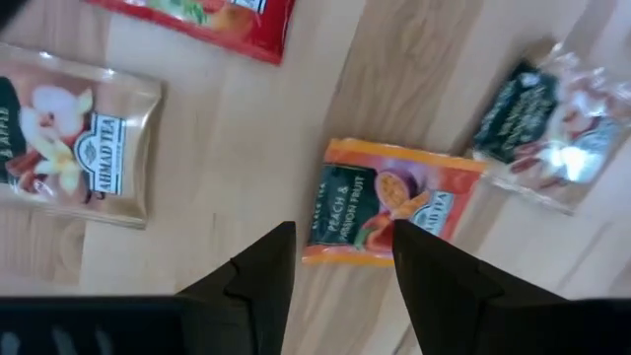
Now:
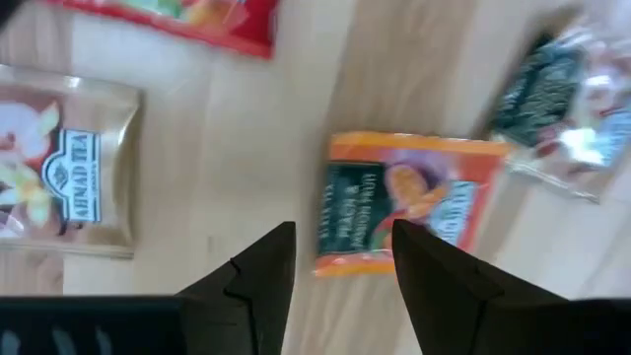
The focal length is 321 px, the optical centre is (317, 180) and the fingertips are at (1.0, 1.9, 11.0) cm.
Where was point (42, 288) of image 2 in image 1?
[66, 248]
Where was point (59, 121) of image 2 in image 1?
[92, 106]
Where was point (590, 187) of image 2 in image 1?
[564, 201]
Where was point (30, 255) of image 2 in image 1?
[57, 219]
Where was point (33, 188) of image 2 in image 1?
[65, 162]
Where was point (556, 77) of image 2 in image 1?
[532, 101]
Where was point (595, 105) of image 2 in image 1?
[570, 127]
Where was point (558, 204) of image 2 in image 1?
[532, 215]
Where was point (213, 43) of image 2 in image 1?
[229, 48]
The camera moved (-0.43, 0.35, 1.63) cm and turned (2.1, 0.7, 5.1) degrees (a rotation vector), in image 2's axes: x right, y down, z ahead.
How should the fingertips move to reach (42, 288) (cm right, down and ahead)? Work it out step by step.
In image 1: (66, 248)
Lens distortion: small
With the camera's turn undone = (66, 248) rotated by (-2.1, -0.7, -5.1) degrees = (65, 284)
Disparity in x = 65 - 42 = 23 px
Pixels from centre = 65 - 317 = -252 px
Depth = (focal length · move right - pixels from centre · move ahead) / disparity = (321 · (-0.43) - (-252) · 1.63) / 23 = (-138.03 - (-410.76)) / 23 = 272.73 / 23 = 11.9 cm
Right of the camera = (x - centre x) · depth / focal length = (42 - 317) · 11.9 / 321 = -10.2 cm
Down from the camera = (y - centre y) · depth / focal length = (288 - 180) · 11.9 / 321 = 4.0 cm
From the fingertips = (right, down, depth) - fingertips = (-10.2, 4.0, 11.9) - (1.0, 1.9, 11.0) = (-11.2, 2.1, 0.9) cm
If I closed now, would that point be between the fingertips? no
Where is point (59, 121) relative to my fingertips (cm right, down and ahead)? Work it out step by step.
In image 1: (92, 106)
Lens distortion: small
With the camera's turn undone = (92, 106) rotated by (-2.1, -0.7, -5.1) degrees = (82, 138)
Disparity in x = 82 - 59 = 23 px
Pixels from centre = 82 - 317 = -235 px
Depth = (focal length · move right - pixels from centre · move ahead) / disparity = (321 · (-0.43) - (-235) · 1.63) / 23 = (-138.03 - (-383.05)) / 23 = 245.02 / 23 = 10.7 cm
Right of the camera = (x - centre x) · depth / focal length = (59 - 317) · 10.7 / 321 = -8.6 cm
Down from the camera = (y - centre y) · depth / focal length = (121 - 180) · 10.7 / 321 = -2.0 cm
From the fingertips = (right, down, depth) - fingertips = (-8.6, -2.0, 10.7) - (1.0, 1.9, 11.0) = (-9.6, -3.9, -0.3) cm
If I closed now, would that point be between the fingertips? no
